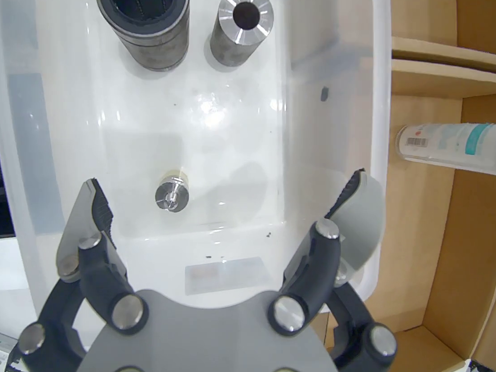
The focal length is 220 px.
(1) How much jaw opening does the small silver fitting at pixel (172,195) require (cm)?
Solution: My estimate is 2.3 centimeters.
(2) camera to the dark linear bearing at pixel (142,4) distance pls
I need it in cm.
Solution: About 15.3 centimeters.
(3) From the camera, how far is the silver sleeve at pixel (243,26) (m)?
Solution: Depth: 0.152 meters.
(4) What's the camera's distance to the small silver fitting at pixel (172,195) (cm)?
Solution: 15.2 centimeters.
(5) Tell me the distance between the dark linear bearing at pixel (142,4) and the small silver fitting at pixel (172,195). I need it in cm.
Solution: Looks like 14.1 centimeters.
